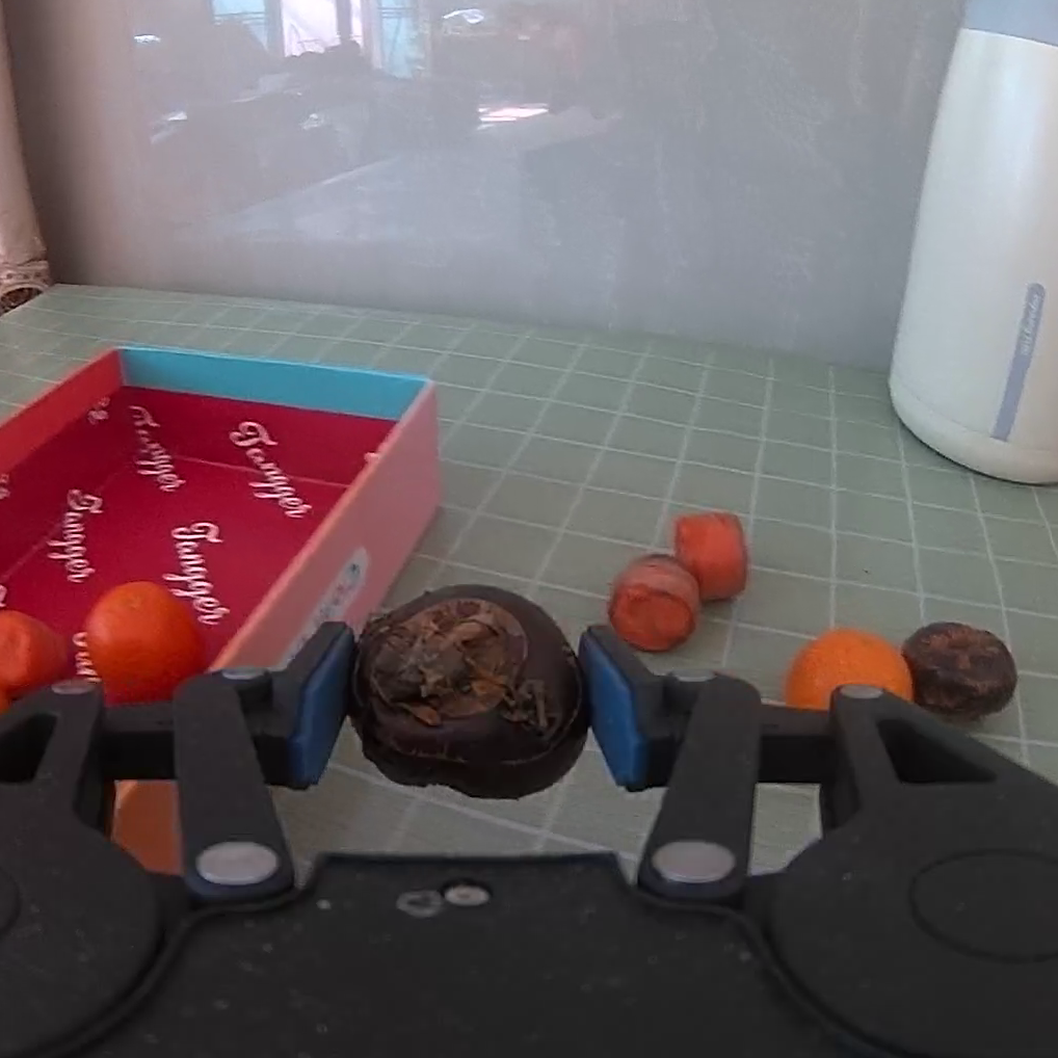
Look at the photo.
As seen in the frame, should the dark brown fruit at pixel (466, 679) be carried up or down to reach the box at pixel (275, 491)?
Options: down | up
up

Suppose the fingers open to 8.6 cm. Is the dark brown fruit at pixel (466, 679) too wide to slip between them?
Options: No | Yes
No

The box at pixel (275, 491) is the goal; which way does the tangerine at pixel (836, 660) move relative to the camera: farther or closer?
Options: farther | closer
farther

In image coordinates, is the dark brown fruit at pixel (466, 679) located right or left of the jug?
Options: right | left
left

